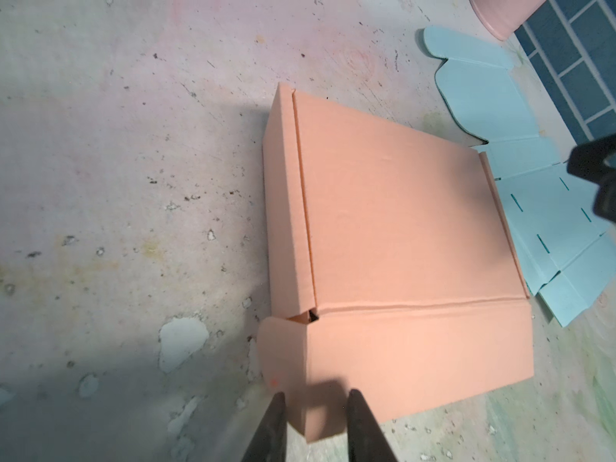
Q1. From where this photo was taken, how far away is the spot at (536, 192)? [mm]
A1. 300 millimetres

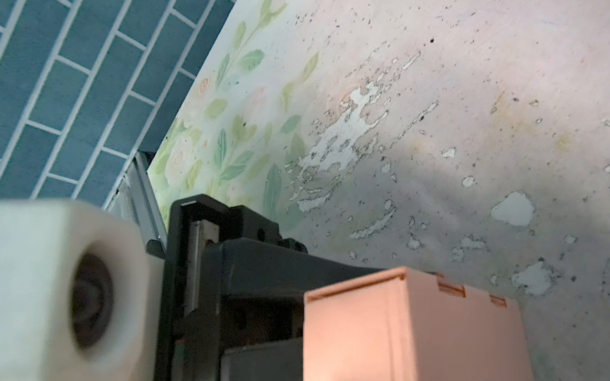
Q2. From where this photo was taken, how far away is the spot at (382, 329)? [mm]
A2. 91 millimetres

